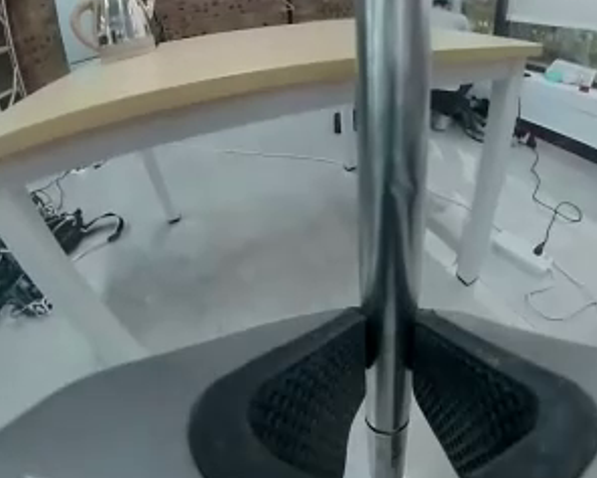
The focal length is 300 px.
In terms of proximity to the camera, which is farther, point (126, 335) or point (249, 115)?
point (126, 335)

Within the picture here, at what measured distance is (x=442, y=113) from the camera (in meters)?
1.733

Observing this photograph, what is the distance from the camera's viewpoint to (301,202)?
138.5 cm

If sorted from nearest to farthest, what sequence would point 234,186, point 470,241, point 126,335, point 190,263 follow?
point 470,241 → point 126,335 → point 190,263 → point 234,186

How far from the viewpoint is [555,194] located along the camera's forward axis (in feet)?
3.639

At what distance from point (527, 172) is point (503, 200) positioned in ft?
1.172

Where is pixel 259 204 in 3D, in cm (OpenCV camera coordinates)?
(-18.2, -15.3, 142.1)

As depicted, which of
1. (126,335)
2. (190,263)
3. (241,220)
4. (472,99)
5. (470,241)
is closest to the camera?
(470,241)

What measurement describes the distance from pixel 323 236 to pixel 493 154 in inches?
28.34

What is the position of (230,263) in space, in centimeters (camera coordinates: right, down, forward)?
(-24.6, 9.0, 116.1)

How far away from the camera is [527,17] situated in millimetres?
1405

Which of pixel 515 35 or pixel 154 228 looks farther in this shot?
pixel 515 35

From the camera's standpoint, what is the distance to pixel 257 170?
1665mm

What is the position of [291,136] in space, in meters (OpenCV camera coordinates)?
(-0.064, -0.674, 1.968)

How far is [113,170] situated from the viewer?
1.927 m

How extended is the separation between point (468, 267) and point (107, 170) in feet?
7.087

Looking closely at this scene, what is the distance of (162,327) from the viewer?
3.244ft

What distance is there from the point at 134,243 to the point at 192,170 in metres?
0.612

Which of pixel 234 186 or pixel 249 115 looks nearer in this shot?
pixel 249 115

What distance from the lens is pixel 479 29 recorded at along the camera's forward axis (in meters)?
1.889

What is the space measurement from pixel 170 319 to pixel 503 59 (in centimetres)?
114.3

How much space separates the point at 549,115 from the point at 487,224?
144.2cm

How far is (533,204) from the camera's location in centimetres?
109.5
